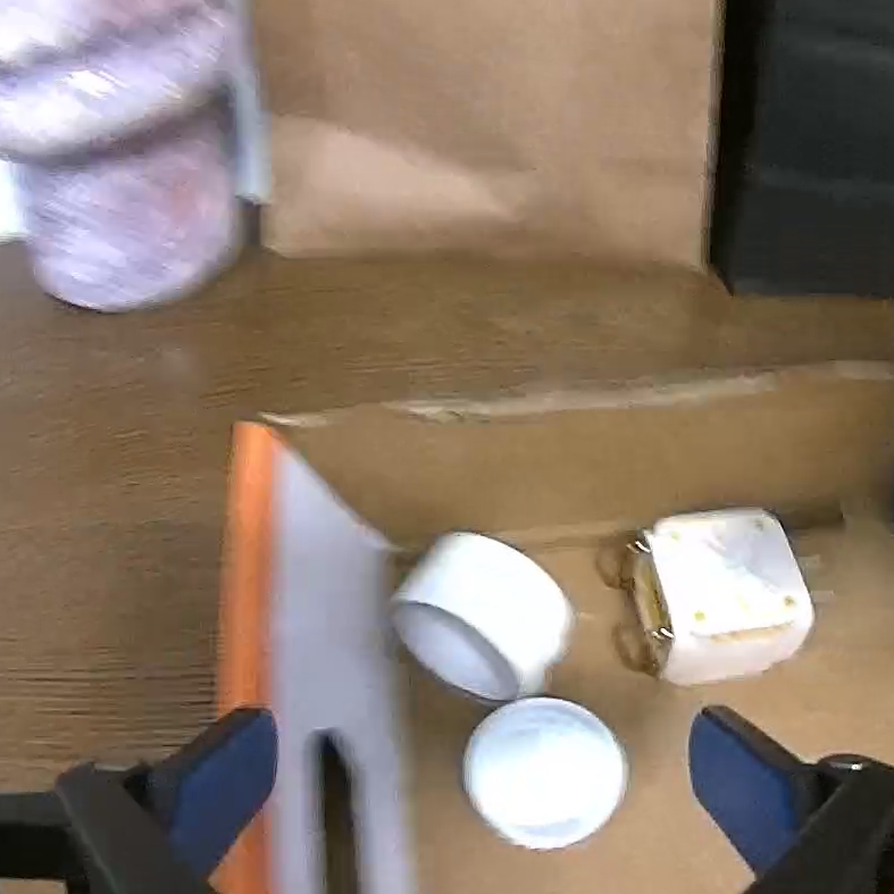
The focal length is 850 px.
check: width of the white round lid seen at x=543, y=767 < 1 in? no
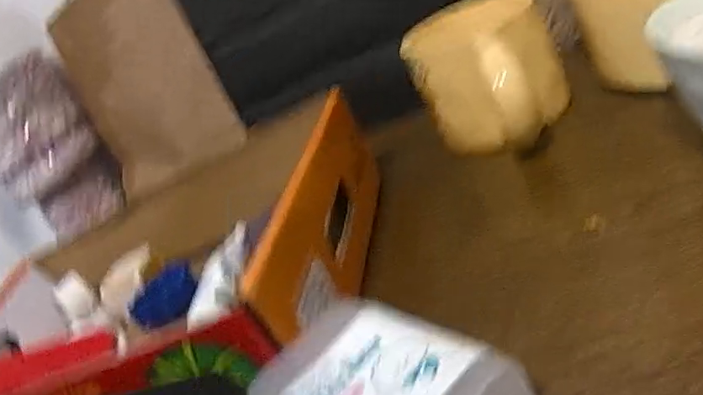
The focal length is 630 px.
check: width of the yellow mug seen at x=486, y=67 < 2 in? no
